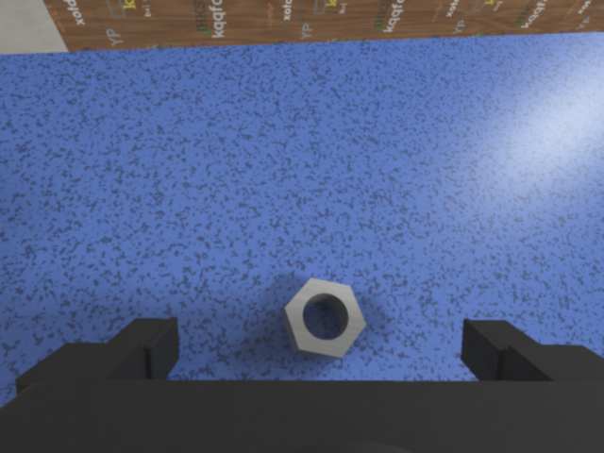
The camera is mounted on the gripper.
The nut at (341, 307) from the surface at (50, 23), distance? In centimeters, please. About 154.5 centimetres
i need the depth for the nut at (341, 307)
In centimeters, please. About 16.7 centimetres
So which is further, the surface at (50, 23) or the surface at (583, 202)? The surface at (50, 23)
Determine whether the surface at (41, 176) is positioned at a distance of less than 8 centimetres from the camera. No
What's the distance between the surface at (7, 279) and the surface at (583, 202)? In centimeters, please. About 32.7 centimetres
